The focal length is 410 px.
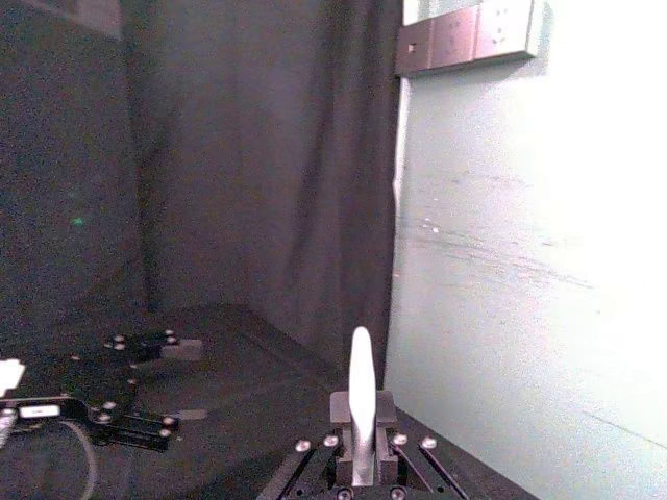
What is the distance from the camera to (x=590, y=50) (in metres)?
0.561

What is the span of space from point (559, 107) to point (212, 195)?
0.566m

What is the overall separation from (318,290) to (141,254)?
0.334 metres

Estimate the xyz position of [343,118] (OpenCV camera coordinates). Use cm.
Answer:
(1.9, -24.5, 75.6)

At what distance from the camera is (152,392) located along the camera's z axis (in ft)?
1.618

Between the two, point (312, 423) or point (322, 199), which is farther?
point (322, 199)

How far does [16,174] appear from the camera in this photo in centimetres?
57.2

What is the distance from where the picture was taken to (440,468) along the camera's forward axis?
11.6 cm

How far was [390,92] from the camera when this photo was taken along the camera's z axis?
0.768m

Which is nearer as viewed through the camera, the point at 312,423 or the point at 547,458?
the point at 312,423

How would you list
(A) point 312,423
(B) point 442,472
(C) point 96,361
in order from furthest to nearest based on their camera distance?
(A) point 312,423
(C) point 96,361
(B) point 442,472

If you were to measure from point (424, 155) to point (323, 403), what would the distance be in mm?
513

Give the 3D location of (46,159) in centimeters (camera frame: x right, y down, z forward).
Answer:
(-41.2, -13.1, 58.5)

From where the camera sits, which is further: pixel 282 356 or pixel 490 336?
pixel 490 336

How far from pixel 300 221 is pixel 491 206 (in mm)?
342

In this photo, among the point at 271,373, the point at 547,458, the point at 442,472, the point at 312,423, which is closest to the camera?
the point at 442,472

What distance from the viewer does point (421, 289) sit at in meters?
0.840

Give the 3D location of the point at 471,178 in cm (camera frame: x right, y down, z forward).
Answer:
(24.5, -12.8, 72.4)

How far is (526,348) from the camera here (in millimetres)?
682

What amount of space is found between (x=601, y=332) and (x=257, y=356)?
50.0cm

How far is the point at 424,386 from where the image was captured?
86.5 cm

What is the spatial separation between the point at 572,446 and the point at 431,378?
27.2 centimetres

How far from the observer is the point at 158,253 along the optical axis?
690 mm
